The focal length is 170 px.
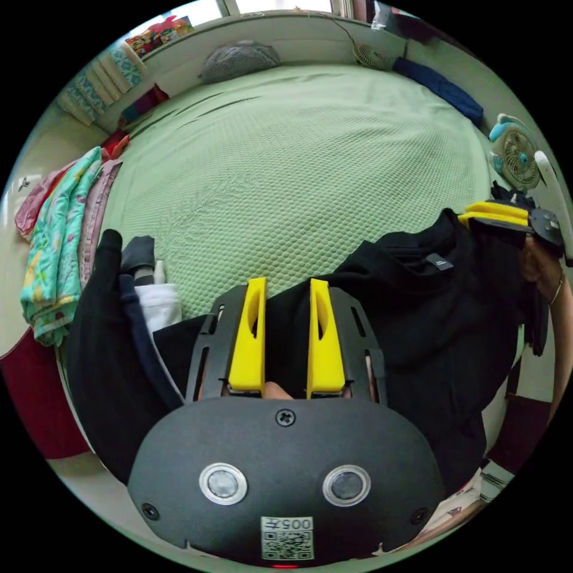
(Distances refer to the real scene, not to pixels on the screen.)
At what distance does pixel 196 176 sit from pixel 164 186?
0.276ft

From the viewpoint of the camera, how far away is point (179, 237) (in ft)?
0.647

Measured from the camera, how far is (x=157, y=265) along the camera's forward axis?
18.1cm

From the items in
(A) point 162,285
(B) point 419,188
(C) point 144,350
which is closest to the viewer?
(C) point 144,350

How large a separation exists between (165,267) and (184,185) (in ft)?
0.496

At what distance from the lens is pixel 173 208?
21.2 cm

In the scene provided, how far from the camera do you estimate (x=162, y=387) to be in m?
0.128

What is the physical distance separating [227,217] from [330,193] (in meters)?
0.135

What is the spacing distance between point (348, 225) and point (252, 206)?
0.120 meters

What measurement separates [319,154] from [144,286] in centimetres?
29.3

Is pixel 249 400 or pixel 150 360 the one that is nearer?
pixel 249 400

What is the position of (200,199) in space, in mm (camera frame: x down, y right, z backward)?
(-135, -128, -205)

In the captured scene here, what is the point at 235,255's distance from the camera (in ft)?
0.598

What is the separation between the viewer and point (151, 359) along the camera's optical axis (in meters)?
0.130

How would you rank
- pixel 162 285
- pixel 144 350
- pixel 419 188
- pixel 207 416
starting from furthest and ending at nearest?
pixel 419 188 > pixel 162 285 > pixel 144 350 > pixel 207 416

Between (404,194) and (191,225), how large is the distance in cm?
30.6

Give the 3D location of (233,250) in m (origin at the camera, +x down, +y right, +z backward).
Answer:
(-0.046, -0.062, -0.183)

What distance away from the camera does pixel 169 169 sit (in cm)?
24.1

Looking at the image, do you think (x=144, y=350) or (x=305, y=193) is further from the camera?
(x=305, y=193)

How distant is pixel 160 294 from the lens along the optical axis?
150mm

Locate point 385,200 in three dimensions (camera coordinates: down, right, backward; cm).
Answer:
(-12.2, 13.2, -18.4)

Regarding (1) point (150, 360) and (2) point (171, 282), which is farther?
(2) point (171, 282)

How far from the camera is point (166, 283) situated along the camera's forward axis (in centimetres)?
18.6
